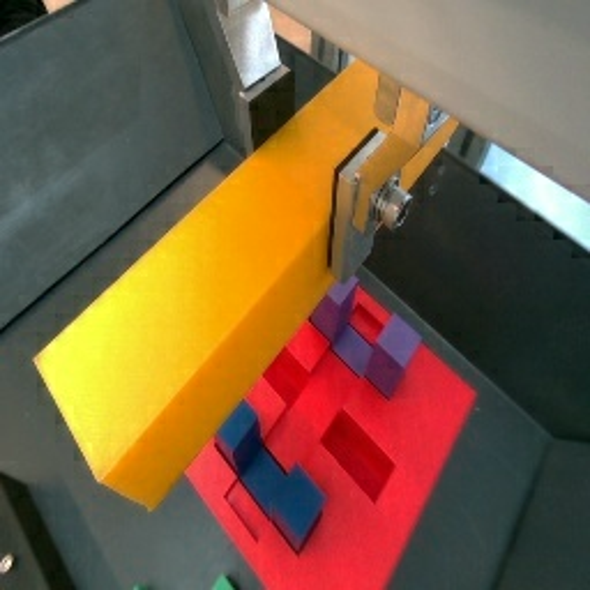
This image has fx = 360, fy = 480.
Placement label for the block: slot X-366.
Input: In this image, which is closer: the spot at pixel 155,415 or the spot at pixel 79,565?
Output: The spot at pixel 155,415
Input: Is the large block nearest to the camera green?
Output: No, the large block nearest to the camera is yellow-orange.
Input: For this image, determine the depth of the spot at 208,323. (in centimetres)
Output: Approximately 10.2 cm
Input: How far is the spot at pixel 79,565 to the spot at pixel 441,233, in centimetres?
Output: Approximately 43.2 cm
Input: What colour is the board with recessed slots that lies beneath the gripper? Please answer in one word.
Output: Red
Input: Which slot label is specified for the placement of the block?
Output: The specified slot label is X-366.
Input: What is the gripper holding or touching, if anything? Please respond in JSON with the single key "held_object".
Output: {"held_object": "yellow-orange rectangular block"}
